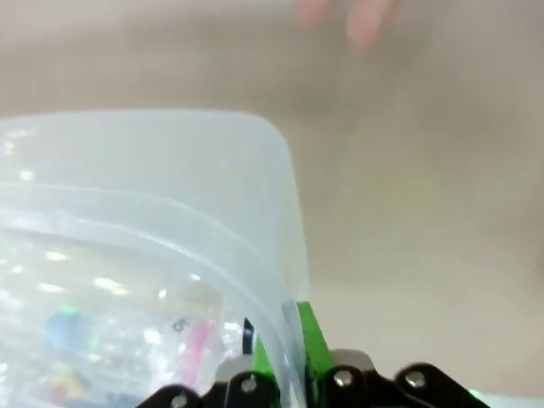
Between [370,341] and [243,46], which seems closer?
[243,46]

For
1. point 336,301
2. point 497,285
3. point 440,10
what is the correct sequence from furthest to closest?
point 336,301 → point 497,285 → point 440,10

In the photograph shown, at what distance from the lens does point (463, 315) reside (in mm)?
386

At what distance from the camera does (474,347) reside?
1.314 ft

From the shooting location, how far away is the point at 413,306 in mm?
396

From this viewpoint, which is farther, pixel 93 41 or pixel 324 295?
pixel 324 295

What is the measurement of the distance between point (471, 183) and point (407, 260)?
8.9 cm

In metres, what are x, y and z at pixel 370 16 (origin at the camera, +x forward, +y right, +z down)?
(0.284, 0.066, -0.127)

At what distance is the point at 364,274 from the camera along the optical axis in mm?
393

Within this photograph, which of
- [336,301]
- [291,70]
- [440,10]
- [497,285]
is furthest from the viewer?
[336,301]

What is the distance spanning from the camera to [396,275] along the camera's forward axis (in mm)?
384

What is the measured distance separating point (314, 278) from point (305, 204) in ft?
0.252

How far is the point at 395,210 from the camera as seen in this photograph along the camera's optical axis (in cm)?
35.3

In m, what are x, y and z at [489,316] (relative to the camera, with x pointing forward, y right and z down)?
(0.379, 0.203, 0.103)

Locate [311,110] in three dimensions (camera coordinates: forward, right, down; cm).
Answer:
(33.0, 2.9, -7.0)

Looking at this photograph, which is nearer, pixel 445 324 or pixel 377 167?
pixel 377 167

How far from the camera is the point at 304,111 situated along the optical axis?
0.332m

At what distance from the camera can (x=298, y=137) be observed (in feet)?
1.128

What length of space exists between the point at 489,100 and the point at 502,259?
140 mm

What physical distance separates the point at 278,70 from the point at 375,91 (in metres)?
0.072

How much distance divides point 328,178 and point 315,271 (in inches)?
3.76

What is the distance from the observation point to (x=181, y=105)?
0.356 m

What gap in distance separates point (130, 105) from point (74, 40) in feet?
0.259
